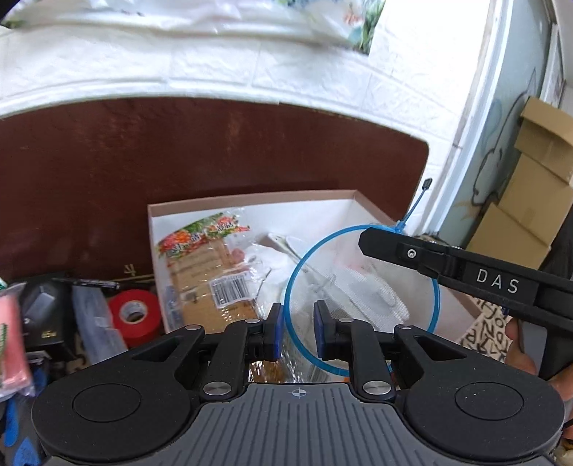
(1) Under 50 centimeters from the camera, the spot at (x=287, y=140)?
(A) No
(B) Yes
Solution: B
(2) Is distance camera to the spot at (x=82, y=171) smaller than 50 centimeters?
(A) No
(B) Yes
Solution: B
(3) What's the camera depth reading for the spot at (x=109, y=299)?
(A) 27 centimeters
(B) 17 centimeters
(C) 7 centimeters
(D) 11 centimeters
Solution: A
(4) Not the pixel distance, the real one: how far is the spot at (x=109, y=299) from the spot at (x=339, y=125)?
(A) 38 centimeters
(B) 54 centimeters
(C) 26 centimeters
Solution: A
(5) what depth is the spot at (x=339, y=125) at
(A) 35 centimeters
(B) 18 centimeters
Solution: A
